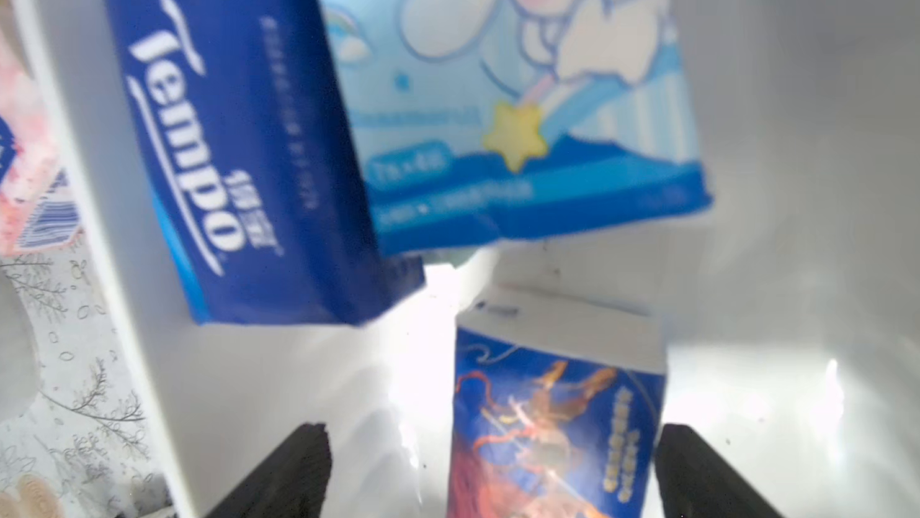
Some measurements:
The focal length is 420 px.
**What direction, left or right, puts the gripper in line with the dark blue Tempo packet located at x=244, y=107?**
Left

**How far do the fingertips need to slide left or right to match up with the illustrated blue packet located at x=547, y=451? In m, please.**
Right: 0.012 metres

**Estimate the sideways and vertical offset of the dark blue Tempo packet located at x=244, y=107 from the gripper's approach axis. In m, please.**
Left: 0.042 metres; up: 0.071 metres

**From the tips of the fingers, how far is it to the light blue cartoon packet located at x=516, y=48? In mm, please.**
81 millimetres

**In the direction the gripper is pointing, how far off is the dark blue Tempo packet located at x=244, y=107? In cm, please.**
0.7 centimetres

